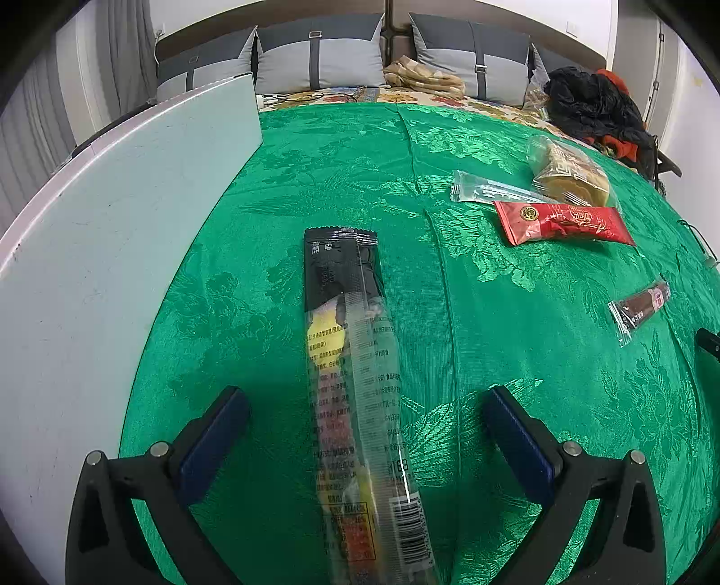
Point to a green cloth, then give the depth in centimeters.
(x=495, y=315), 13.5 centimetres

